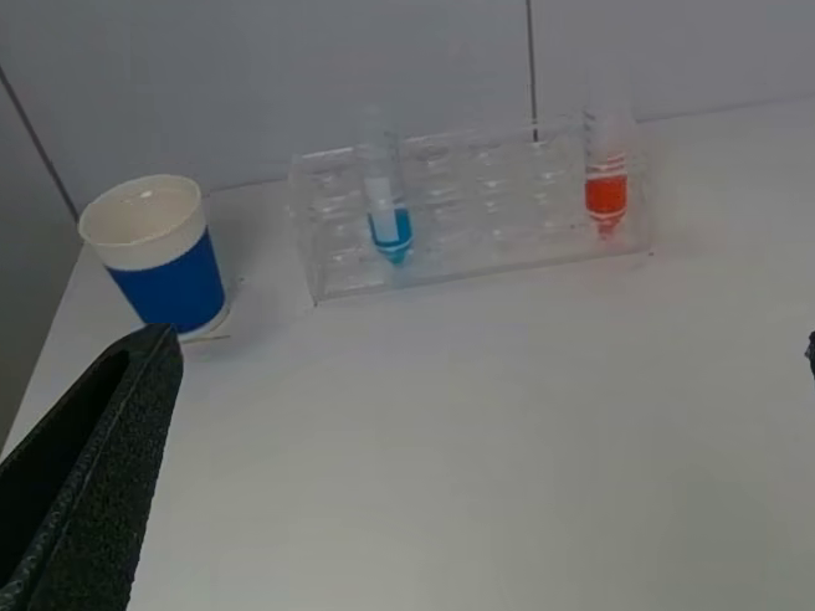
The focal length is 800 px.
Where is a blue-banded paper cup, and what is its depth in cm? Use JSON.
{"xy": [142, 221], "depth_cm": 52.2}
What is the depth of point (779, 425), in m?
0.425
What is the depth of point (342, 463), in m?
0.451
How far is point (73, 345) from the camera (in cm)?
55.9
